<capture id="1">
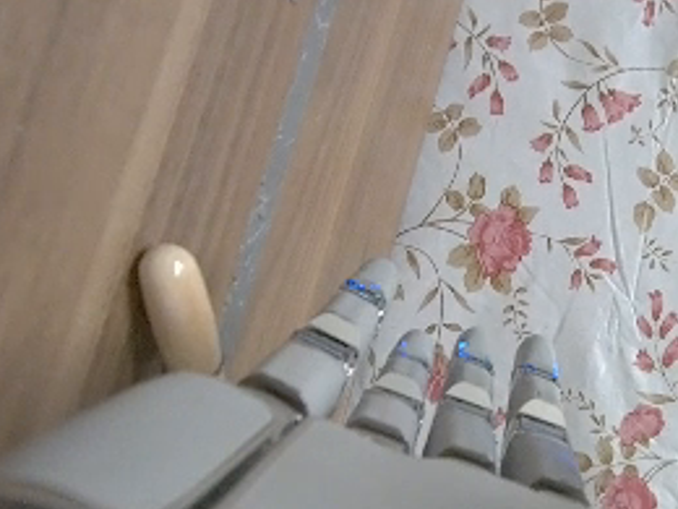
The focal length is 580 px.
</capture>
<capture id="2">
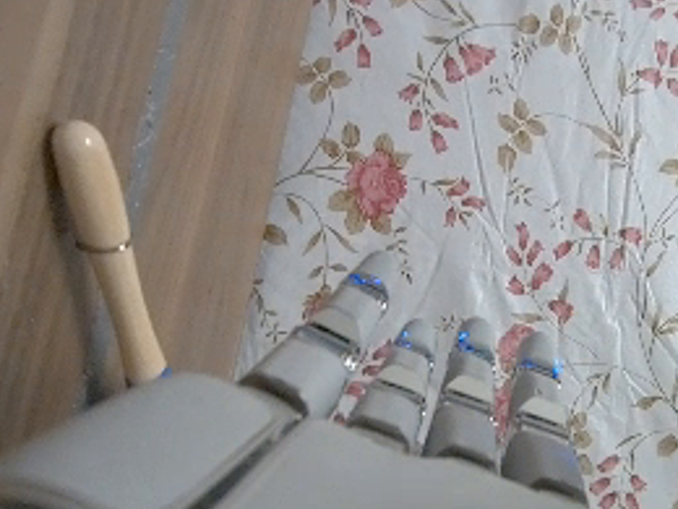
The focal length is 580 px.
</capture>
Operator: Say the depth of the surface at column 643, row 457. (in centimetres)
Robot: The scene depth at the surface at column 643, row 457 is 52.3 centimeters.
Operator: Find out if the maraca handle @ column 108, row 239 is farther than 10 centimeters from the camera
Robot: Yes.
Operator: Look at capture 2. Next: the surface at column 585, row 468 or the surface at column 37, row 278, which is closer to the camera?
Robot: Looking at the surface at column 585, row 468 and the surface at column 37, row 278, the camera sits closer to the surface at column 37, row 278.
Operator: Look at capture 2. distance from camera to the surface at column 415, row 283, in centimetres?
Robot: The picture puts the surface at column 415, row 283 at a depth of 56.4 centimeters.
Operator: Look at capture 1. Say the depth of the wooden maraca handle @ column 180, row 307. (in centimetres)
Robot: Measured from the camera, the wooden maraca handle @ column 180, row 307 is 19.2 centimeters away.
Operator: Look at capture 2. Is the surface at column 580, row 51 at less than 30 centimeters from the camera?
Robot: No.
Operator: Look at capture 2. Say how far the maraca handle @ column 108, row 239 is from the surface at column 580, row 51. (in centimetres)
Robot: The actual distance between the maraca handle @ column 108, row 239 and the surface at column 580, row 51 is close to 51.6 centimeters.
